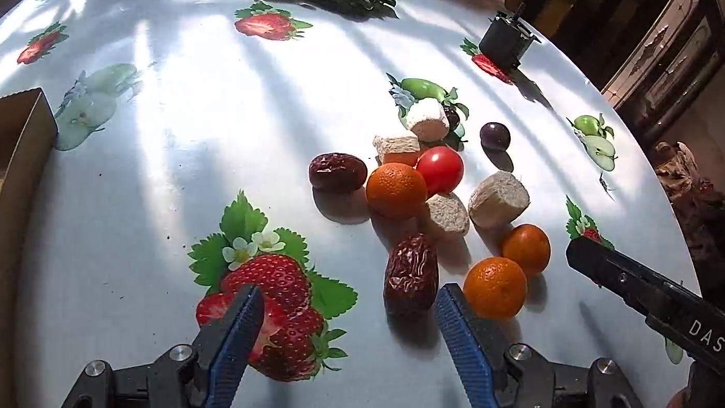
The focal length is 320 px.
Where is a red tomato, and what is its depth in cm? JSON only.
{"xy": [439, 164], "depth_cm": 17.6}
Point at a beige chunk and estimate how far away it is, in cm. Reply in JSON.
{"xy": [500, 199], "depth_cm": 17.1}
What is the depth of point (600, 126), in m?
0.325
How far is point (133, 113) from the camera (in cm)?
16.8
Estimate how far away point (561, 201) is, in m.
0.234
